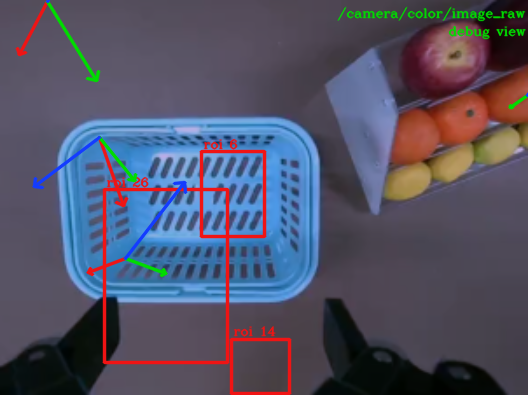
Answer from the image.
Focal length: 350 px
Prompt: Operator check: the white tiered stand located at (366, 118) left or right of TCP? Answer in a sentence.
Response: For alignment with the white tiered stand located at (366, 118), the direction of travel is right.

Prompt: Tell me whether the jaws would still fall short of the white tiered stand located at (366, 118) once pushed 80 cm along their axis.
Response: no

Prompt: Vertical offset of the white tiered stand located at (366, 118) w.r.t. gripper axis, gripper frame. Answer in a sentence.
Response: On the wrist cam picture, the white tiered stand located at (366, 118) is away from where the fingers aim, vertically, by 10.6 cm up.

